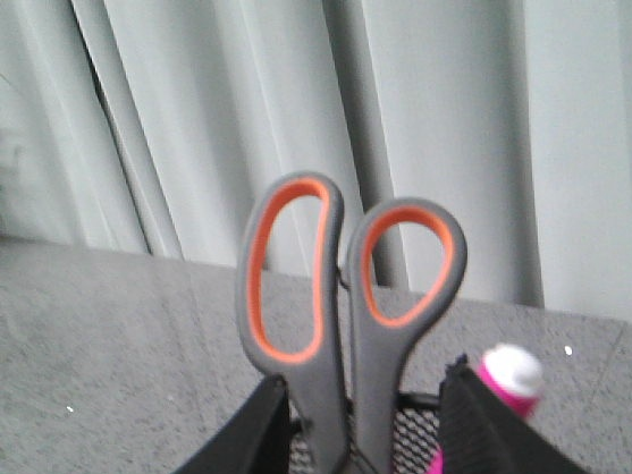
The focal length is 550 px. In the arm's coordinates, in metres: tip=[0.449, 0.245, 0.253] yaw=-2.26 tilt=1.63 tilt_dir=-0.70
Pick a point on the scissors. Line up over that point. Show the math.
Scissors: at (352, 458)
Spot straight below the gripper: (372, 423)
Offset right in the image ≈ -0.005 m
Offset up in the image ≈ -0.004 m
Image right, in the arm's axes = (cos(yaw), sin(yaw)) = (cos(-2.26), sin(-2.26)) = (-0.636, -0.772)
Image up, in the arm's axes = (-sin(yaw), cos(yaw)) = (0.772, -0.636)
Move = offset right × image right + offset up × image up = -0.005 × (-0.636, -0.772) + (-0.004) × (0.772, -0.636) = (0.000, 0.006) m
Goal = tip + move = (0.449, 0.245) + (0.000, 0.006) = (0.449, 0.251) m
Length of the move = √(0.000² + 0.006²) = 0.006 m
Already lined up (within 0.02 m)? 0.006 < 0.02, so yes
